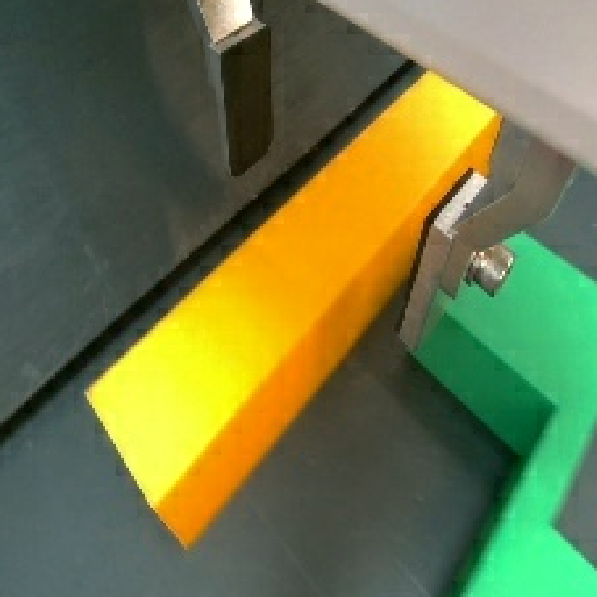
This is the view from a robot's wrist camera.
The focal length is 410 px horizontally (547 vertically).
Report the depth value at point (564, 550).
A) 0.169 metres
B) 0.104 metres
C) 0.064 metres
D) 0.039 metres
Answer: B
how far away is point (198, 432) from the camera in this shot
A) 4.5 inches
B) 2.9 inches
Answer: A
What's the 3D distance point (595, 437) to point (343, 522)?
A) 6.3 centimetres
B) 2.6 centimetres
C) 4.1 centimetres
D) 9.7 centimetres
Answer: D
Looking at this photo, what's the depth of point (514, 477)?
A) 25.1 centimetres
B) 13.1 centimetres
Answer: B
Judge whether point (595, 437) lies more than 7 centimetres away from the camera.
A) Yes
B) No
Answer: A
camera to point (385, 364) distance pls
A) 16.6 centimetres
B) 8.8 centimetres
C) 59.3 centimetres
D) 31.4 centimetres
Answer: A
